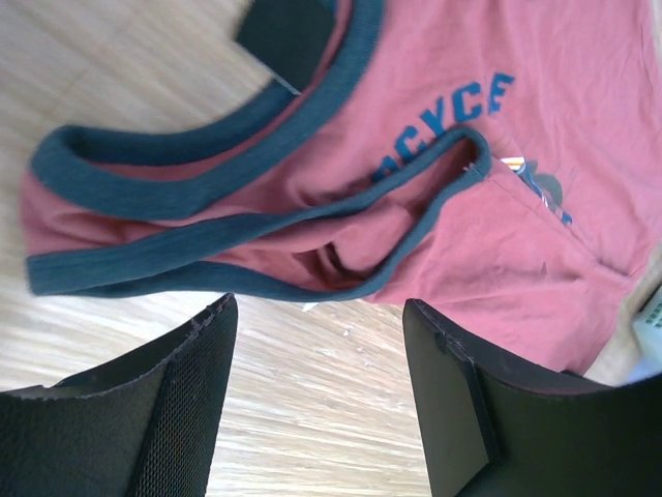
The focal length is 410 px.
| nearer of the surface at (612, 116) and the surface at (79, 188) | The surface at (79, 188) |
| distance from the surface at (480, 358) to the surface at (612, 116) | 41.0 cm |
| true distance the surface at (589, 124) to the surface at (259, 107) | 32.1 cm |
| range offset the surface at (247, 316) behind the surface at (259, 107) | 4.9 cm |
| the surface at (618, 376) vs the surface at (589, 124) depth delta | 34.5 cm |
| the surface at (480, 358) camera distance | 8.6 cm |
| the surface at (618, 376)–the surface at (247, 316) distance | 74.8 cm |
